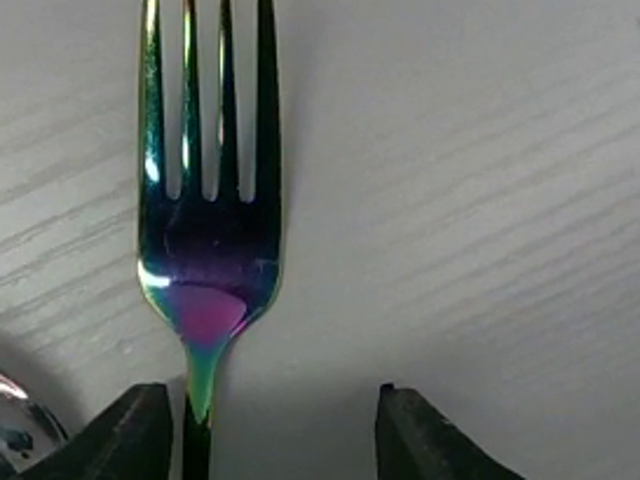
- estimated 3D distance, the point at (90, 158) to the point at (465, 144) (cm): 6
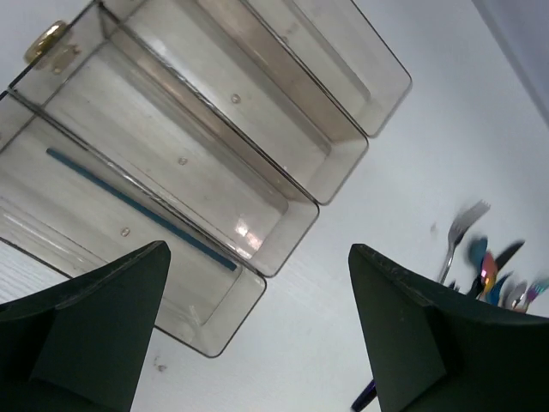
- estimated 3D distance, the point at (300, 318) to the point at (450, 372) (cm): 31
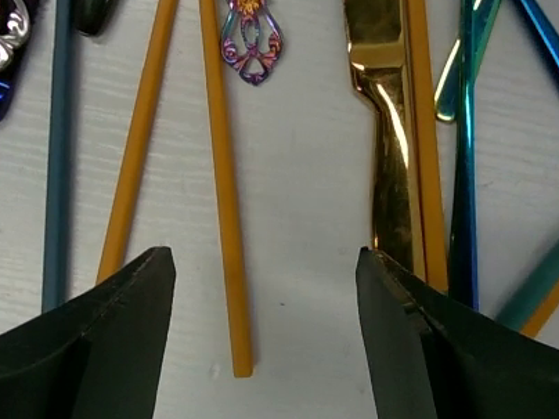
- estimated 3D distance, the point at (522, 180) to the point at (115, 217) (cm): 14
